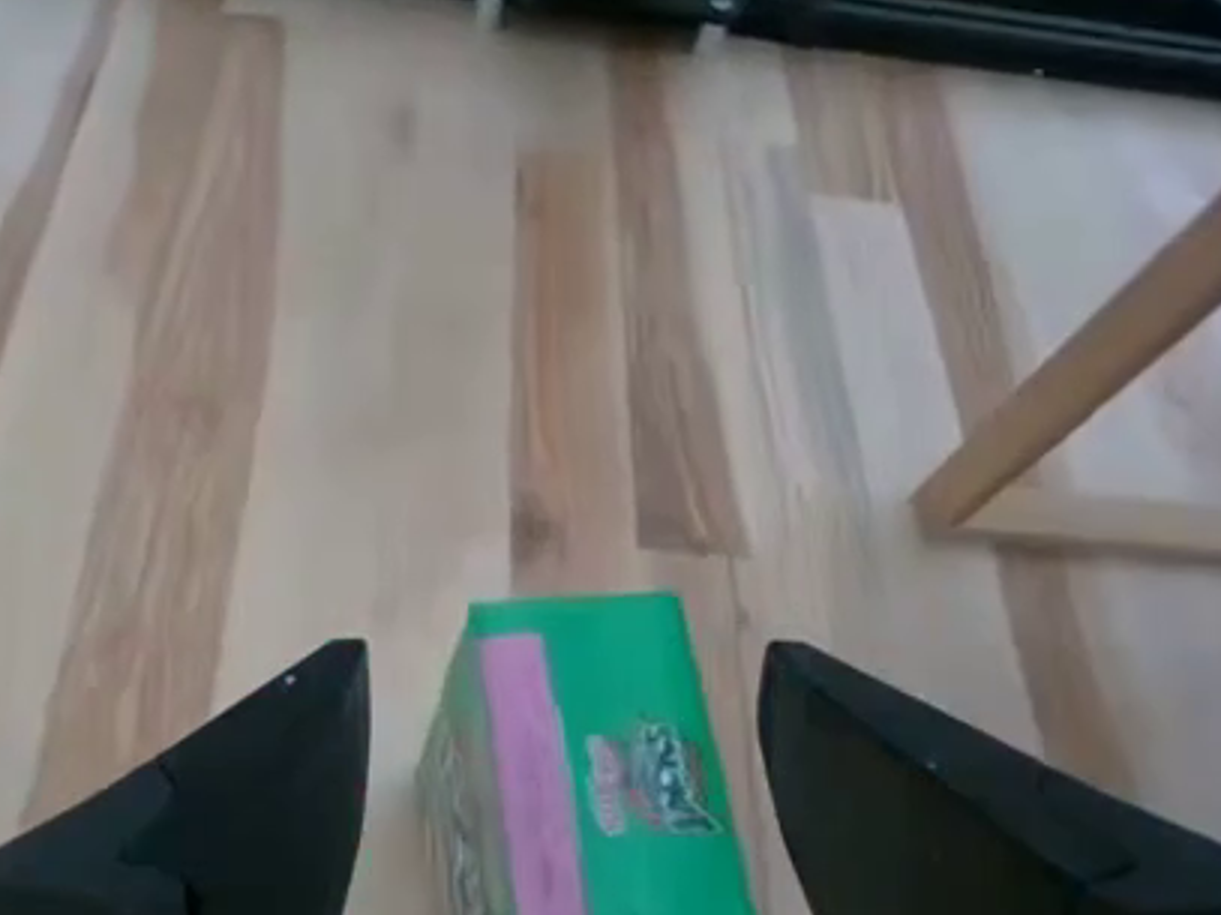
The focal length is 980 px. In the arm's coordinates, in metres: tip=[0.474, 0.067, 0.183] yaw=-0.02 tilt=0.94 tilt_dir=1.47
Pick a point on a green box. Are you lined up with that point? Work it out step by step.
Green box: at (598, 907)
Spot straight below the gripper: (507, 835)
Gap right in the picture ≈ 0.014 m
Gap up in the picture ≈ -0.011 m
Picture right, in the arm's axes = (cos(yaw), sin(yaw)) = (cos(-0.02), sin(-0.02)) = (1.000, -0.020)
Picture up, in the arm's axes = (-sin(yaw), cos(yaw)) = (0.020, 1.000)
Move = gap right * picture right + gap up * picture up = 0.014 * (1.000, -0.020) + (-0.011) * (0.020, 1.000) = (0.014, -0.011) m
Goal = tip + move = (0.474, 0.067) + (0.014, -0.011) = (0.488, 0.056) m
Distance to move = sqrt(0.014^2 + (-0.011)^2) = 0.018 m
Lined up (within 0.02 m)? 0.018 < 0.02, so yes
